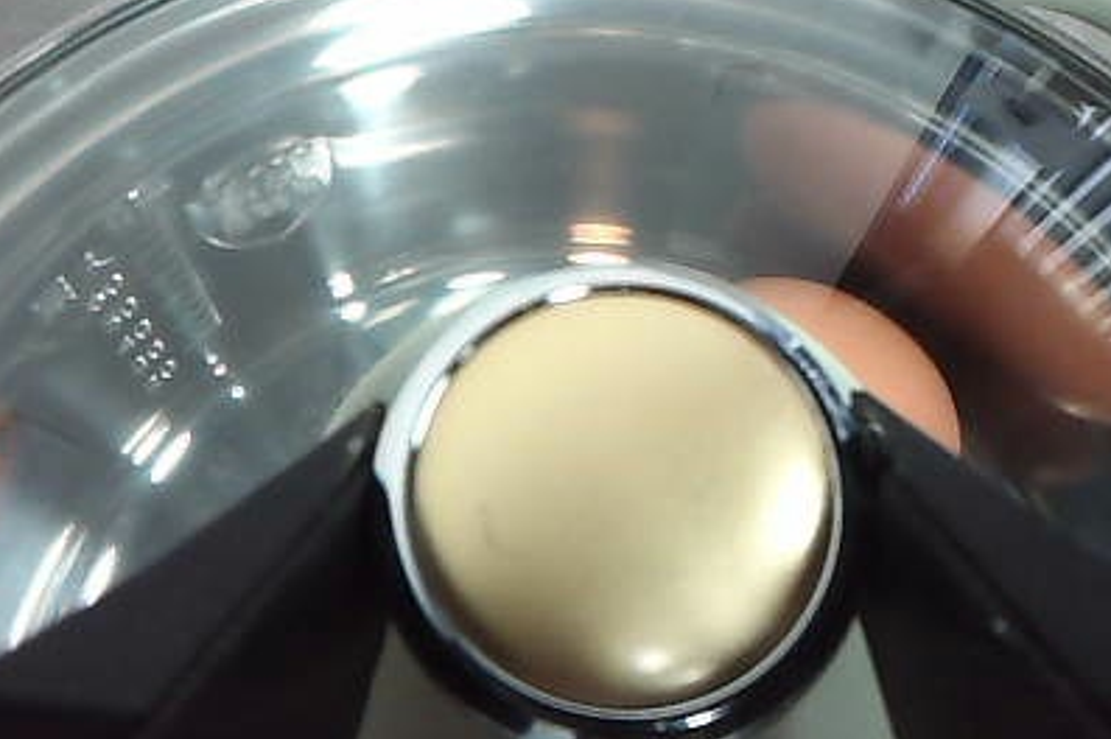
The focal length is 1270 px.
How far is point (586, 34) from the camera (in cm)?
22.7
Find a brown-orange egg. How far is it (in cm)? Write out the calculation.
Pixel: (880, 351)
Edges: (787, 277), (958, 421)
Span in the image = √((958 - 787)² + (421 - 277)²) = 224 px
True span ≈ 4.0 cm
Distance = focal length × true span / span in the image = 1270 × 4.0 / 224 = 22.7 cm
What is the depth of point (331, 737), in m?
0.102
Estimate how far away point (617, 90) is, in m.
0.230
